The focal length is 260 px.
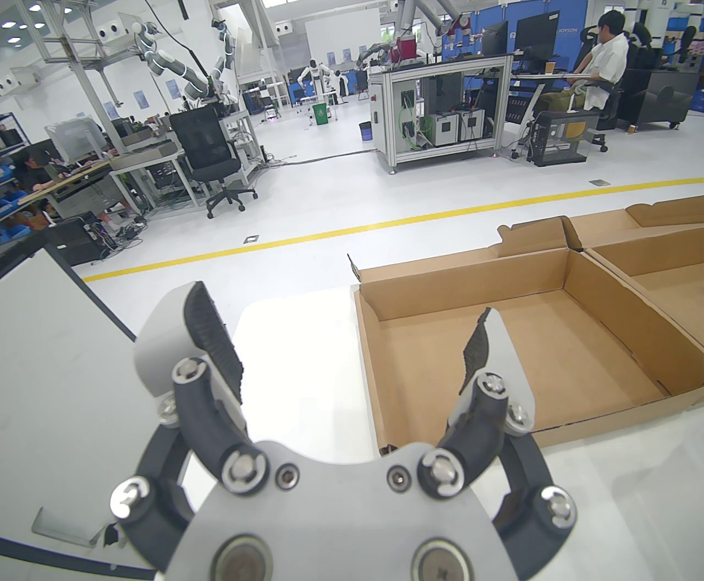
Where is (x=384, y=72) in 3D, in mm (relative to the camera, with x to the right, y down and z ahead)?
(397, -2114, 2418)

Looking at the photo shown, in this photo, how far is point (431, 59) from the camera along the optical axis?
2797 mm

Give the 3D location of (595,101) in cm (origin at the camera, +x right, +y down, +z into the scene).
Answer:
(252.0, -191.8, 234.7)

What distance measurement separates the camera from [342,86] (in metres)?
5.733

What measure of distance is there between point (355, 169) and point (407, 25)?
57.75 inches

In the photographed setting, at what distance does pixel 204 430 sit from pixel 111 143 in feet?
16.172

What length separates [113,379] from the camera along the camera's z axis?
1.563 feet

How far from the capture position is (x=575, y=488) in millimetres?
213

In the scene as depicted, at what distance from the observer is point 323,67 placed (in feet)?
17.543

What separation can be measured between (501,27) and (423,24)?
3.718 feet

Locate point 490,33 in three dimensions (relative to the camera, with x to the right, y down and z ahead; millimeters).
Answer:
(1491, -2631, 2426)

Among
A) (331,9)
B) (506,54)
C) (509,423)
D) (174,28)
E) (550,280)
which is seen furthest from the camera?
(331,9)

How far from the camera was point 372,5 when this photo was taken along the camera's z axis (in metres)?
4.401

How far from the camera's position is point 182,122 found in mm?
2620

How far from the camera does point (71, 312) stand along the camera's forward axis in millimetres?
415

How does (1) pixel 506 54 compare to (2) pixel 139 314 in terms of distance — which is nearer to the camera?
(2) pixel 139 314

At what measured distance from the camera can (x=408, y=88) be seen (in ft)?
8.577

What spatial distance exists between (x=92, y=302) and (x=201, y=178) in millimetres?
2778

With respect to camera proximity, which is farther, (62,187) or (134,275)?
(62,187)

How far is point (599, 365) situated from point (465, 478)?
357mm

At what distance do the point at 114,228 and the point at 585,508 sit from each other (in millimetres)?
4282

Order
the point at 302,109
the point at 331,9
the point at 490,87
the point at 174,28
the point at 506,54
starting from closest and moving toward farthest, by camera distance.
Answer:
the point at 506,54 → the point at 490,87 → the point at 174,28 → the point at 331,9 → the point at 302,109

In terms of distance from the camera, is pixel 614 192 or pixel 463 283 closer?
pixel 463 283
